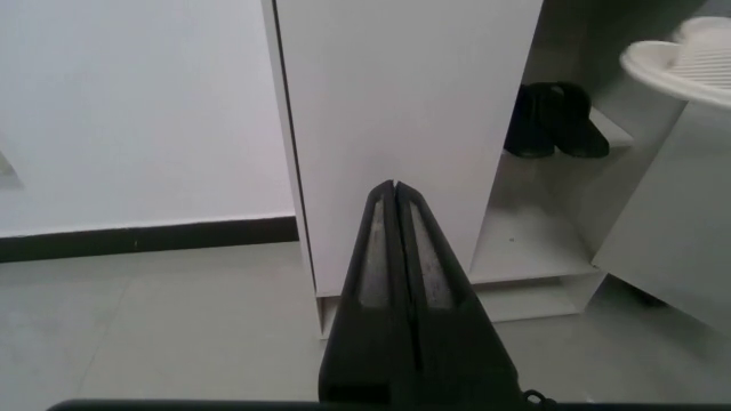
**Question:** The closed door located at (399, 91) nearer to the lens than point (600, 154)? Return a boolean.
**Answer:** True

